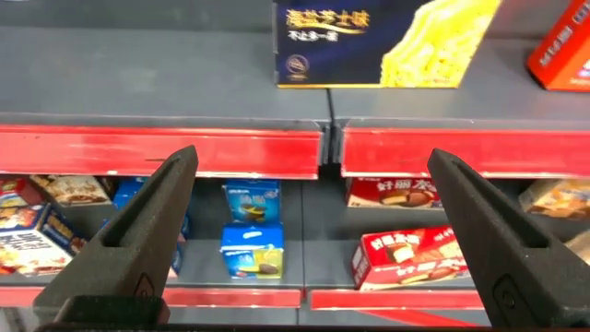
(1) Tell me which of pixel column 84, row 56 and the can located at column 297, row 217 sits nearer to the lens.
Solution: I'd need a view that shows the can, and this one doesn't.
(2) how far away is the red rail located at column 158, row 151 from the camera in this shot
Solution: About 22.0 cm.
